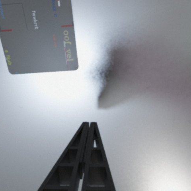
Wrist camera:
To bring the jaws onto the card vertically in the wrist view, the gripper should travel 0.06m up.
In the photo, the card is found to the left of the gripper.
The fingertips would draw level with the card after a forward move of 0.03m.
